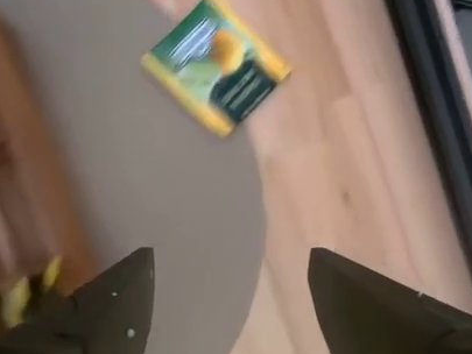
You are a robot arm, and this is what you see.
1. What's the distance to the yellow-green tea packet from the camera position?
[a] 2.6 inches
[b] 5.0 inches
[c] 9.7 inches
c
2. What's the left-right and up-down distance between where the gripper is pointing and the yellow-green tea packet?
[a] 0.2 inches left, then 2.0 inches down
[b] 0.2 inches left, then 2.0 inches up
b
